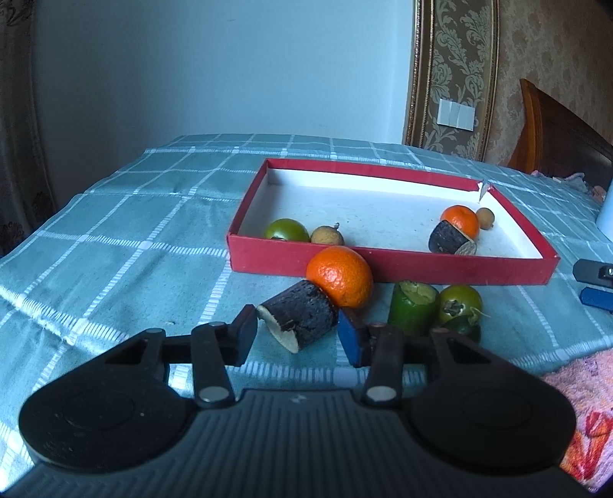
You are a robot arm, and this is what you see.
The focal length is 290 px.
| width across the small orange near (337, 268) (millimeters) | 42 |
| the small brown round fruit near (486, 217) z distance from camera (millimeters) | 288 |
